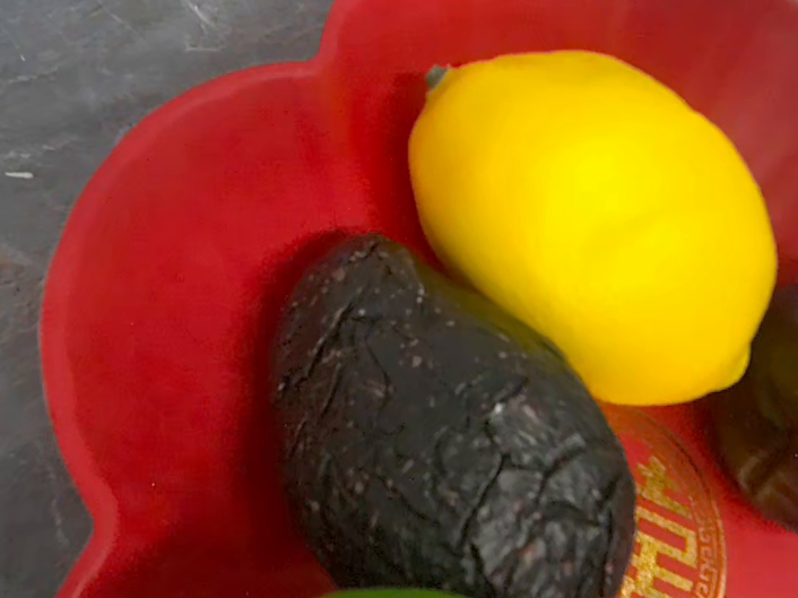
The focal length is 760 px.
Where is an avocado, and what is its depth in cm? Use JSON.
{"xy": [457, 478], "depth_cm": 11.9}
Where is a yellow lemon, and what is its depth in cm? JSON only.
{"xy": [586, 196], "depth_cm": 14.0}
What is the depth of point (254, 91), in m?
0.14
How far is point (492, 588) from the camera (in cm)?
11.7
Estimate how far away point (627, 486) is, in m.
0.13
